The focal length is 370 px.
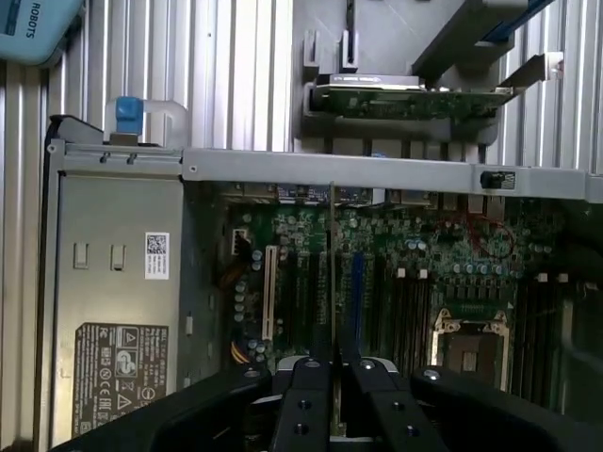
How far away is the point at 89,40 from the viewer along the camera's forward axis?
0.358 meters

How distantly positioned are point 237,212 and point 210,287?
86 mm

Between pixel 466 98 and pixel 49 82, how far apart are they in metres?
0.386

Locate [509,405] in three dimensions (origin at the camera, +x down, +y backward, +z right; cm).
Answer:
(4.1, -8.5, 4.8)

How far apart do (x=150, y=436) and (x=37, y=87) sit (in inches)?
15.89

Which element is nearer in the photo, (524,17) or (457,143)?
(524,17)

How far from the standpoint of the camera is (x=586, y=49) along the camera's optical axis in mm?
383

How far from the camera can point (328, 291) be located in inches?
13.89

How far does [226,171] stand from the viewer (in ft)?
0.655

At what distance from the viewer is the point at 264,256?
0.352 meters

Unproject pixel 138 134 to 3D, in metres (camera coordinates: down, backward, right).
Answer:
(-0.054, -0.208, -0.091)

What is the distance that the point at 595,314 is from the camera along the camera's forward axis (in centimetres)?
33.5

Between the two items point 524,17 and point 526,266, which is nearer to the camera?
point 524,17

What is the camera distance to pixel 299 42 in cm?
36.3

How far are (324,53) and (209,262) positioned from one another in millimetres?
231

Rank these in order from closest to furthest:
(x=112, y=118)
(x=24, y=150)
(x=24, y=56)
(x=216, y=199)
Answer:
(x=112, y=118), (x=216, y=199), (x=24, y=56), (x=24, y=150)

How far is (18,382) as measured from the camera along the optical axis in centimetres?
35.4

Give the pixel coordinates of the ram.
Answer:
(333,273)
